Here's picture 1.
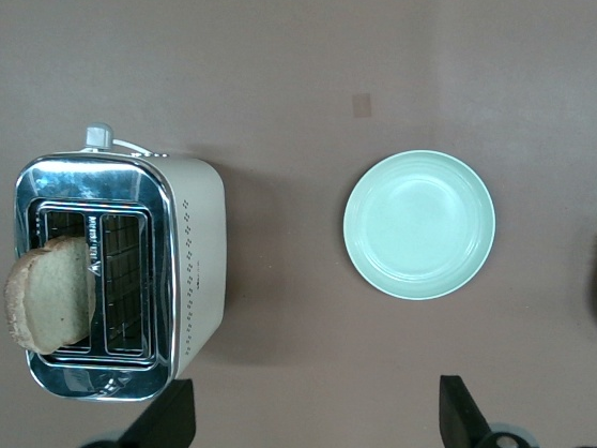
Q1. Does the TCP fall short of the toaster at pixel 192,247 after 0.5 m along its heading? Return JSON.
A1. {"result": false}

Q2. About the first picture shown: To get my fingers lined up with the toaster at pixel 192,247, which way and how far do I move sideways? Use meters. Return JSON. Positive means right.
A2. {"right_m": -0.150}

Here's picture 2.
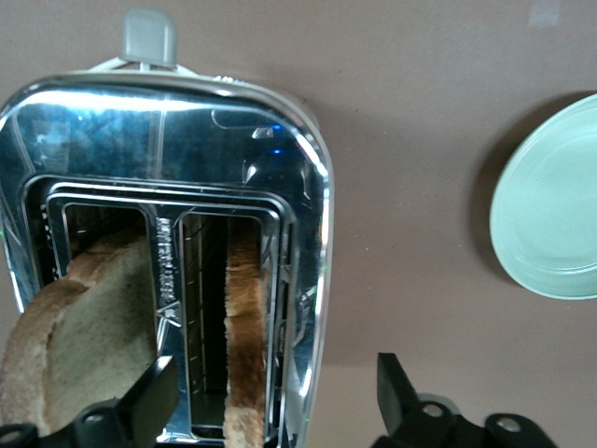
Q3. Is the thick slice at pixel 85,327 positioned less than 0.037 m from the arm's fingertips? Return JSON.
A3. {"result": false}

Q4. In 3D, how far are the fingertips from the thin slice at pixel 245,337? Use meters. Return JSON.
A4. {"result_m": 0.025}

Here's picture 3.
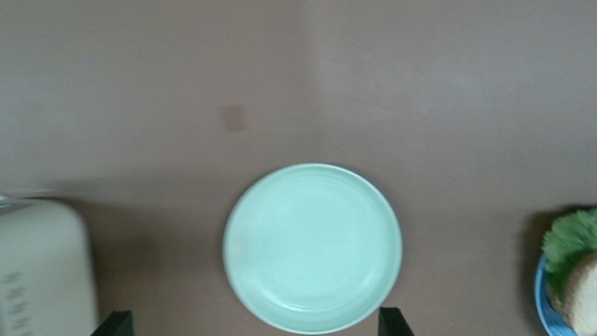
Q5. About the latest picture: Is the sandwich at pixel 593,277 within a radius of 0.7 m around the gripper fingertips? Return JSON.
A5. {"result": true}

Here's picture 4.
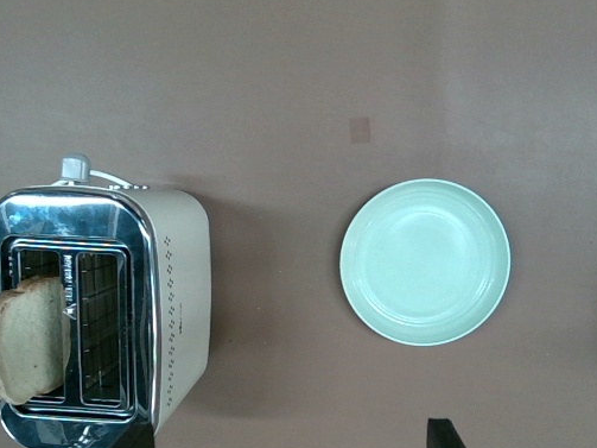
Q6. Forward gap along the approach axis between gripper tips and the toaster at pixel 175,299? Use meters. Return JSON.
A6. {"result_m": 0.278}

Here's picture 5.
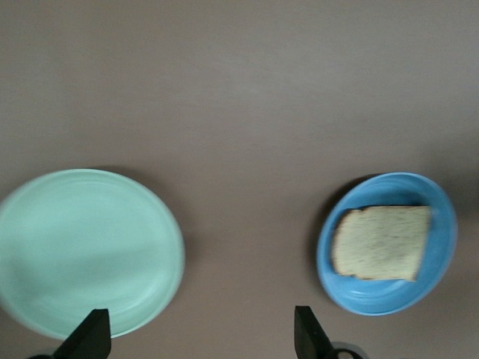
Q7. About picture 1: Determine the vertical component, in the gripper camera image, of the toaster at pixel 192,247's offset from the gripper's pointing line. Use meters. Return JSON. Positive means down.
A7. {"down_m": -0.021}

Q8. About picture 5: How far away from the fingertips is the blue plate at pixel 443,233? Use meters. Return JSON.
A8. {"result_m": 0.401}

